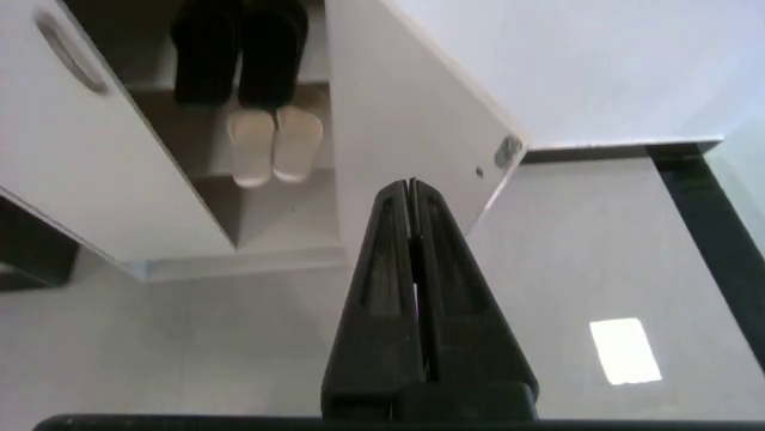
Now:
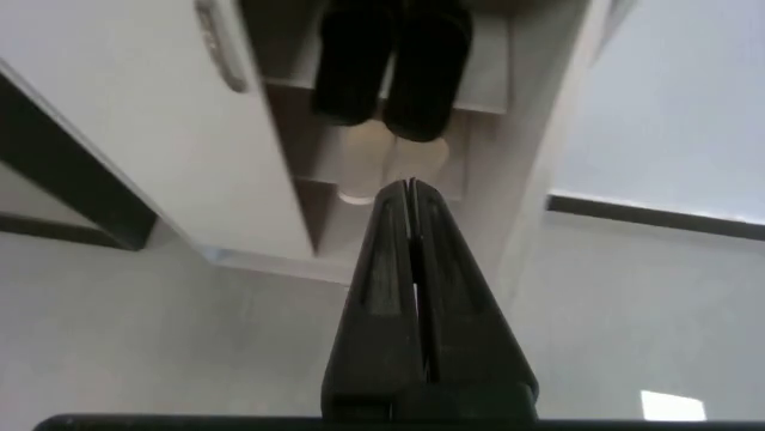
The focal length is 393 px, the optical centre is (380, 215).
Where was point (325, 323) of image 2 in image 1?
[262, 309]
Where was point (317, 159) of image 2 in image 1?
[212, 156]
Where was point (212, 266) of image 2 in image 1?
[142, 283]
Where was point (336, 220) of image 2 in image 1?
[249, 210]
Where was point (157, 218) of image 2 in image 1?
[78, 247]
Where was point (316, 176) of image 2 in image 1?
[212, 170]
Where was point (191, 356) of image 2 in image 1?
[139, 369]
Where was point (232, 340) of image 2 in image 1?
[176, 346]
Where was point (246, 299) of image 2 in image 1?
[183, 306]
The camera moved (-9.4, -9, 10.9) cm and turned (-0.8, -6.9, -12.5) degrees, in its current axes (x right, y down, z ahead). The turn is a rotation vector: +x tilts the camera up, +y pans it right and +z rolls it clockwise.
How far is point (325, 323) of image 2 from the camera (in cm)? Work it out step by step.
Match in image 1: (262, 309)
Lens distortion: small
With the camera's turn undone = (262, 309) rotated by (0.8, 6.9, 12.5) degrees = (296, 279)
Parallax in y = 279 - 323 = -44 px
Pixels from centre = 279 - 215 = 64 px
Depth = (focal length * move down - pixels from centre * move ahead) / parallax = (393 * (-9) - 64 * 10.9) / (-44) = (-3537 - 697.6) / (-44) = -4234.6 / (-44) = 96.2 cm
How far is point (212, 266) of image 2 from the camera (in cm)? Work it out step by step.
Match in image 1: (142, 283)
Lens distortion: small
With the camera's turn undone = (142, 283) rotated by (0.8, 6.9, 12.5) degrees = (195, 229)
Parallax in y = 229 - 266 = -37 px
Pixels from centre = 229 - 215 = 14 px
Depth = (focal length * move down - pixels from centre * move ahead) / parallax = (393 * (-9) - 14 * 10.9) / (-37) = (-3537 - 152.6) / (-37) = -3689.6 / (-37) = 99.7 cm
